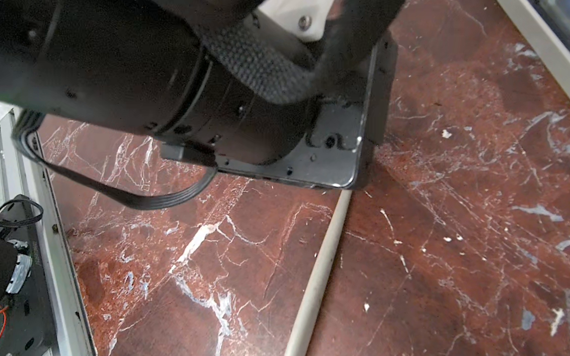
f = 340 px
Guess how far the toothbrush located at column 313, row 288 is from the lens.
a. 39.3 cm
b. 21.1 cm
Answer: b.
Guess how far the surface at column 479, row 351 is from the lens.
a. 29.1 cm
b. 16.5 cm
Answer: b.
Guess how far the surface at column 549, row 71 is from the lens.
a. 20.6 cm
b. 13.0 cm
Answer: a.
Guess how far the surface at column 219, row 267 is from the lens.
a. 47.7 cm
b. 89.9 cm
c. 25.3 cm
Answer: c.
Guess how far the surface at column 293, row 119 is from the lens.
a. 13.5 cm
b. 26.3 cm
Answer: a.
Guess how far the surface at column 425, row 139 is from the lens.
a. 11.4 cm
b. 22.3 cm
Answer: b.
